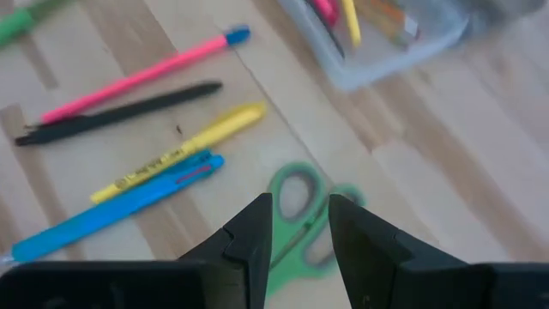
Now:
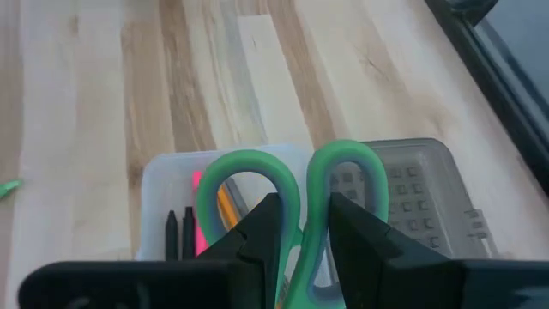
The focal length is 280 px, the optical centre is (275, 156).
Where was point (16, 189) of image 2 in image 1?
out of view
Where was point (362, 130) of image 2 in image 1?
out of view
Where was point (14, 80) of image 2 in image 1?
out of view
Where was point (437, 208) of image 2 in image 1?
out of view
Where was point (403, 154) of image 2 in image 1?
out of view
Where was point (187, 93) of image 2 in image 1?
out of view
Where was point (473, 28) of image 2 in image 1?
out of view
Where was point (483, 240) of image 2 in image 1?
out of view
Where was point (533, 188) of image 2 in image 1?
out of view
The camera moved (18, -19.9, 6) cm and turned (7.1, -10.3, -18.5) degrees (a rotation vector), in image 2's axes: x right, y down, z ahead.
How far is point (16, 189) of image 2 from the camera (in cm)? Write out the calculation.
Match in image 1: out of view, so can't triangulate
Estimated depth ≈ 23.1 cm
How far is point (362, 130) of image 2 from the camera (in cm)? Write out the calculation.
Match in image 1: out of view, so can't triangulate
Estimated depth ≈ 29.4 cm
